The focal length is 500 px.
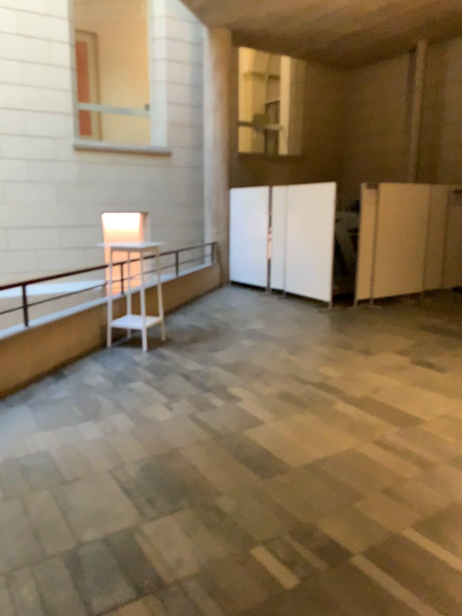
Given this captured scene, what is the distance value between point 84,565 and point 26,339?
2670mm

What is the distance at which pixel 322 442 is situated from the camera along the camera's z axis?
3.42 meters

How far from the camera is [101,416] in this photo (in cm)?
380

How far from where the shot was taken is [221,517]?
262cm

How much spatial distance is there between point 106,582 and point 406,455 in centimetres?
203

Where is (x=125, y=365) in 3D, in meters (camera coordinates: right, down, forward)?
(-1.03, 0.63, 4.93)

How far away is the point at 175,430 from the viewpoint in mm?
3578

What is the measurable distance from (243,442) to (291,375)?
1.38m

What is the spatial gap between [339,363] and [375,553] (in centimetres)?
272

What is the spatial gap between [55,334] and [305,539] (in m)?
3.20

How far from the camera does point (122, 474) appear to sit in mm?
3006

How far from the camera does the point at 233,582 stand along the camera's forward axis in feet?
7.11

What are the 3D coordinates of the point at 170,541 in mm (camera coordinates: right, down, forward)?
(-286, 1162, 2430)

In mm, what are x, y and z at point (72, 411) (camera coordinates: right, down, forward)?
(-1219, 852, 3879)

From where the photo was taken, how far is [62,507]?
2678 millimetres

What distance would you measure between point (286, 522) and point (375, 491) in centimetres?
61

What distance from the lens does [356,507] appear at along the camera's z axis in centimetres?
270

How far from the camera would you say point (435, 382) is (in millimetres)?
4512
